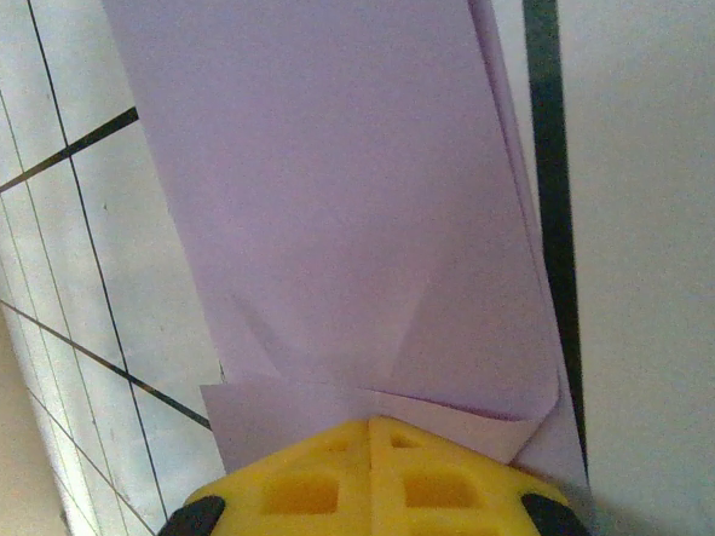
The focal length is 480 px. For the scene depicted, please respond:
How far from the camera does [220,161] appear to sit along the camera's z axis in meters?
0.109

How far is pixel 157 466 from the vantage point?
21.8 cm

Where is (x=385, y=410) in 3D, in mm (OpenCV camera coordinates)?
(5, 27, 89)

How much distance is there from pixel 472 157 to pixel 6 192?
36.0 centimetres

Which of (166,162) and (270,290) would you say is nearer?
(270,290)

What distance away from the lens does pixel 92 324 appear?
0.240 meters

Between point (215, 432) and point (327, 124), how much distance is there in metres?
0.090

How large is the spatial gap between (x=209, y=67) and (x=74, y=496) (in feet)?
1.665

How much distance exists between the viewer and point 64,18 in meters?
0.161

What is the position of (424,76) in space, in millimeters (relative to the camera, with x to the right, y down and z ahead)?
(9, -27, 67)

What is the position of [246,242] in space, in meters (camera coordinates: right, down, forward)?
(-0.025, -0.006, 0.110)

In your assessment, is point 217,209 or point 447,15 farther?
point 217,209

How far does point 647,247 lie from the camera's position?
0.052 metres

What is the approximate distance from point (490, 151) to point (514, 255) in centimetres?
1.4

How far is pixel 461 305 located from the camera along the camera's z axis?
71 millimetres

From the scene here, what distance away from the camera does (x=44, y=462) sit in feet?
1.961

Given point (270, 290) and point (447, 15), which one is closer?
point (447, 15)

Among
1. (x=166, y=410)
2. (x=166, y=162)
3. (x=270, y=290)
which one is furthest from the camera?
(x=166, y=410)

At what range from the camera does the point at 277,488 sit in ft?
0.230

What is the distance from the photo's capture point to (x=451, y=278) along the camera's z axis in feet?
0.234

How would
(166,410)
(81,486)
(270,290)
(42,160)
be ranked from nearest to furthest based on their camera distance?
1. (270,290)
2. (166,410)
3. (42,160)
4. (81,486)

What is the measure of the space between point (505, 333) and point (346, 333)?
0.034 metres

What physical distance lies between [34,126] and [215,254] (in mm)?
169
